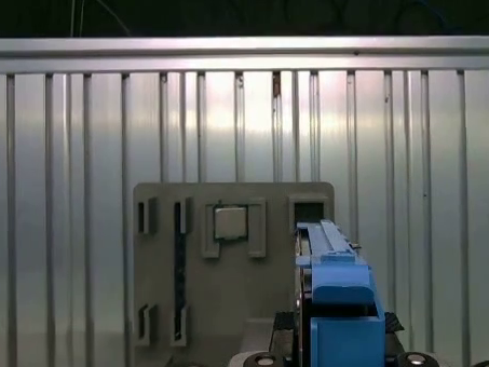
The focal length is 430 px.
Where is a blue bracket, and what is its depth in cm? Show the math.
Location: (347, 344)
Opposite edges: (309, 321), (384, 314)
Span in pixels = sqrt((384 - 309)^2 + (321 - 314)^2) = 75 px
Physical span ≈ 2.1 cm
Distance from the camera = focal length * physical span / span in pixels = 430 * 2.1 / 75 = 12.0 cm
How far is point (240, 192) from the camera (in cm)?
44.5
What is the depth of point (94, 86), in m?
0.450
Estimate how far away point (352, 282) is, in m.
0.125
